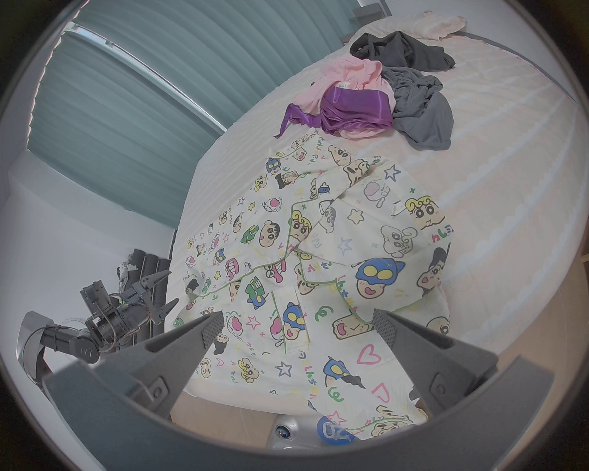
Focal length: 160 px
the spot at x=187, y=128/the spot at x=409, y=204 closer to camera: the spot at x=409, y=204
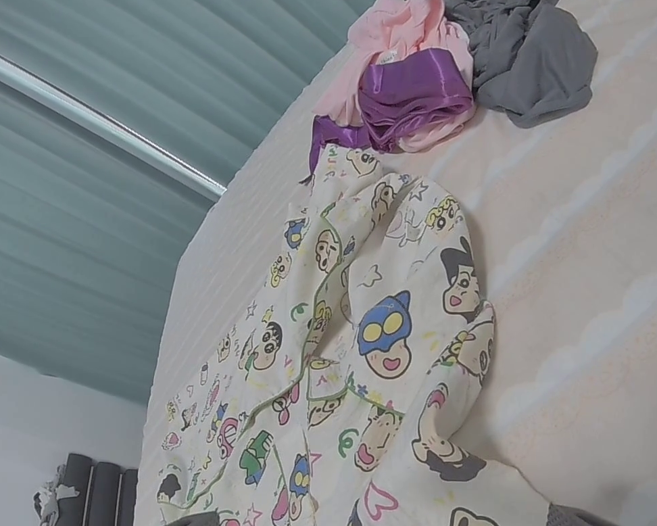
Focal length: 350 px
the spot at x=488, y=72/the spot at x=279, y=157 closer to camera: the spot at x=488, y=72
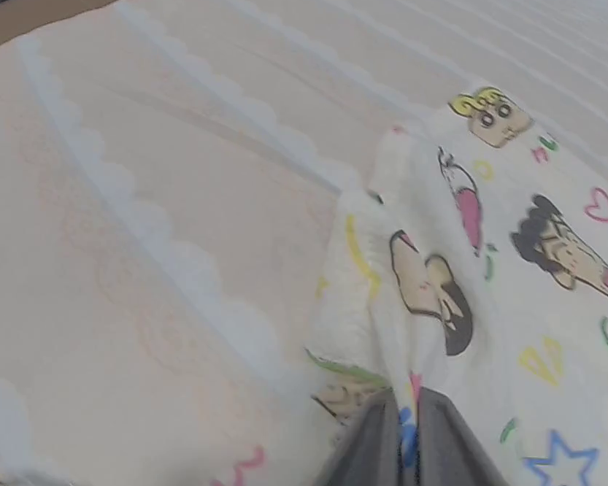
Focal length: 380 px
the spot at x=227, y=85/the spot at x=271, y=460 closer to camera: the spot at x=271, y=460
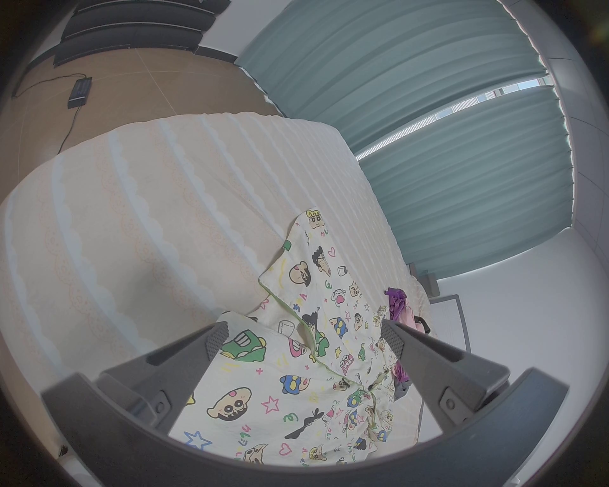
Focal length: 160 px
the spot at x=380, y=121/the spot at x=373, y=318 closer to camera: the spot at x=373, y=318
